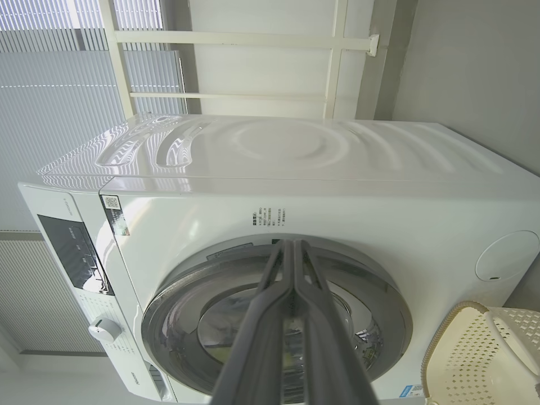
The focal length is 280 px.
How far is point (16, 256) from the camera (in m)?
1.412
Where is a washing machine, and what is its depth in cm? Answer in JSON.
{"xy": [166, 206], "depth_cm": 36.6}
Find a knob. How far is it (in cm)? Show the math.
Pixel: (103, 329)
Endpoints: (93, 321), (115, 338)
Size in the image = sqrt((115 - 93)**2 + (338 - 321)**2) = 28 px
True size ~ 5.2 cm
Depth = focal length * true size / size in the image = 280 * 5.2 / 28 = 52.0 cm
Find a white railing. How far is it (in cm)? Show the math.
Pixel: (333, 43)
Endpoints: (111, 59), (341, 59)
Size in the image = 341 - 111 = 230 px
True size ~ 78.4 cm
Depth = focal length * true size / size in the image = 280 * 78.4 / 230 = 95.4 cm
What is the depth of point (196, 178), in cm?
40.0
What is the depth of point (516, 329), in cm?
37.8
